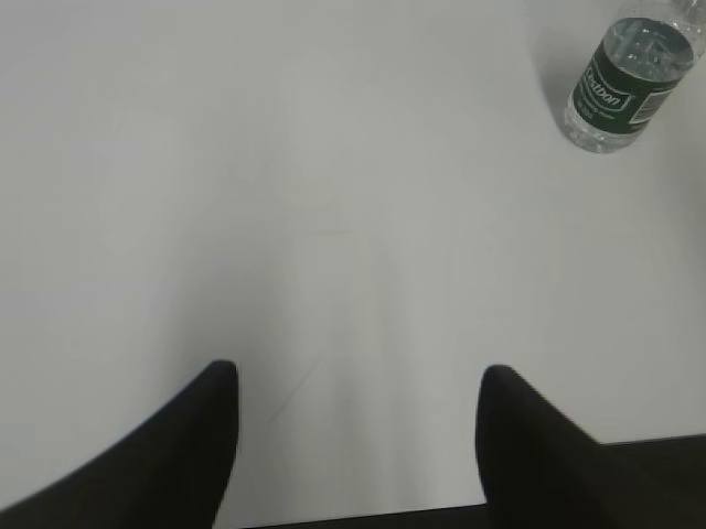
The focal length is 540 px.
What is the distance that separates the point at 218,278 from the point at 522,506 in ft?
1.014

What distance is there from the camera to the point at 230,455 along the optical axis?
0.369 ft

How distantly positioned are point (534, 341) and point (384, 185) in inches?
6.24

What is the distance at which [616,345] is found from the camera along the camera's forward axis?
0.342 meters

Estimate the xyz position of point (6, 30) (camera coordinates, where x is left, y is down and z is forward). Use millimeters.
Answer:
(331, -207, 521)

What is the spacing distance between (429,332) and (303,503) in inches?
4.95

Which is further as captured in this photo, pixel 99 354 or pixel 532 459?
pixel 99 354

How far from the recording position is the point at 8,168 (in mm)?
434

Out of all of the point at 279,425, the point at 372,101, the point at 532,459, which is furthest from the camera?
the point at 372,101

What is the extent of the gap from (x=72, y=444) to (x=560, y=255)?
0.334 meters

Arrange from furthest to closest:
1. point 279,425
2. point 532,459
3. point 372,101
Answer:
point 372,101, point 279,425, point 532,459

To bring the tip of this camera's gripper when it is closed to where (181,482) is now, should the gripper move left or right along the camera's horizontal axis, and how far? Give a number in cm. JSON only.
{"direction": "left", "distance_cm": 2.9}

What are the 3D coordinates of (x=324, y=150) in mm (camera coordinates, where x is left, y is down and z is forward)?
(23, -78, 439)

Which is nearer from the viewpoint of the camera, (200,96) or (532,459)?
(532,459)

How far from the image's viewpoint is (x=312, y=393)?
1.092 feet

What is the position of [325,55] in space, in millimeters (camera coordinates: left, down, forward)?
(25, -176, 500)

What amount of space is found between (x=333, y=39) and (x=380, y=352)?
0.314 metres

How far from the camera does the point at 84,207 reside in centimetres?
41.2

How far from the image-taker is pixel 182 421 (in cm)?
9.0

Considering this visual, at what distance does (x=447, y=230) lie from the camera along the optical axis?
39.5cm

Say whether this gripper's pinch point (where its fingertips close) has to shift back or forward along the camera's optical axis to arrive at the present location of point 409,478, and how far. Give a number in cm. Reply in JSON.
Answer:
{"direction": "forward", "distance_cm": 18.4}

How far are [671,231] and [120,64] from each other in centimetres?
47.3

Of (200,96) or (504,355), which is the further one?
(200,96)

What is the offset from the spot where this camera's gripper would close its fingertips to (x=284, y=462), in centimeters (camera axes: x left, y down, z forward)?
(4.2, 9.2, 19.2)

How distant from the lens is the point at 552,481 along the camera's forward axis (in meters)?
0.082

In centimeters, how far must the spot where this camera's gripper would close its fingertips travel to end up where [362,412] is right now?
21.5

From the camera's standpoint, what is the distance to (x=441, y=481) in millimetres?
303
